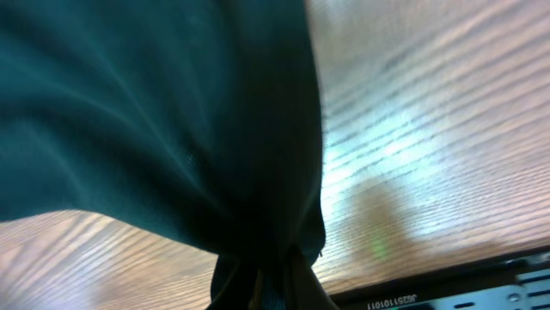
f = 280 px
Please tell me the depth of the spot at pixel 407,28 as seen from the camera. 0.159m
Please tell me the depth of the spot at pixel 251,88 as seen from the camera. 0.183m
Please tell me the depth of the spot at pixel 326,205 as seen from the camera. 0.232m
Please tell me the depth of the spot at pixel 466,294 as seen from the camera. 0.238m
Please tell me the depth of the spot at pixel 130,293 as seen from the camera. 0.337m
